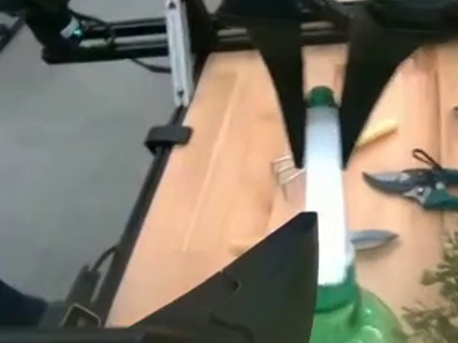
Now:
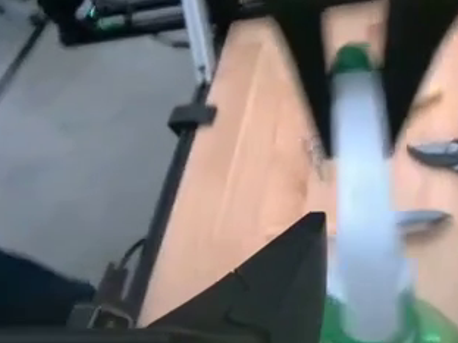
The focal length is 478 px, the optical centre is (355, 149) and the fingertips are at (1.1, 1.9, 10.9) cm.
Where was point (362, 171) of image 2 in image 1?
[325, 191]
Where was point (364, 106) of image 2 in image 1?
[329, 136]
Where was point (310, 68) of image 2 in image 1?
[290, 101]
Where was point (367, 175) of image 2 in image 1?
[330, 194]
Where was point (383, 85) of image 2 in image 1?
[339, 122]
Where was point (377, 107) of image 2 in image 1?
[338, 139]
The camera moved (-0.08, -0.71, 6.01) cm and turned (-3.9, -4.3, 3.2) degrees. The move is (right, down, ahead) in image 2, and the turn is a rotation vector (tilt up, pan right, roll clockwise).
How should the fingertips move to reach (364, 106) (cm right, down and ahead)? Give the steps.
In image 1: (329, 136)
Lens distortion: small
Corrected for the turn = (329, 136) rotated by (3.9, 4.3, -3.2) degrees = (363, 104)
Parallax in y = 104 − 106 = -2 px, too small to triangulate
Depth ≈ 14.0 cm
Right of the camera = (x − centre x) × depth / focal length = (364 − 355) × 14.0 / 478 = 0.3 cm
Down from the camera = (y − centre y) × depth / focal length = (106 − 149) × 14.0 / 478 = -1.3 cm
From the fingertips = (right, down, depth) − fingertips = (0.3, -1.3, 14.0) − (1.1, 1.9, 10.9) = (-0.8, -3.2, 3.1) cm
Between the fingers? no
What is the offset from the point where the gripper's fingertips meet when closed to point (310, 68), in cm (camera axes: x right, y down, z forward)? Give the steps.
In image 1: (290, 101)
Lens distortion: small
Corrected for the turn = (290, 101) rotated by (3.9, 4.3, -3.2) degrees = (322, 71)
Parallax in x = 322 − 310 = 12 px
Pixels from centre = 322 − 355 = -33 px
Depth = (focal length × move right − pixels from centre × move ahead) / parallax = (478 × (-0.08) − (-33) × 6.01) / 12 = (-38.24 − (-198.33)) / 12 = 160.09 / 12 = 13.3 cm
Right of the camera = (x − centre x) × depth / focal length = (310 − 355) × 13.3 / 478 = -1.3 cm
Down from the camera = (y − centre y) × depth / focal length = (68 − 149) × 13.3 / 478 = -2.3 cm
From the fingertips = (right, down, depth) − fingertips = (-1.3, -2.3, 13.3) − (1.1, 1.9, 10.9) = (-2.4, -4.2, 2.4) cm
Between the fingers? no
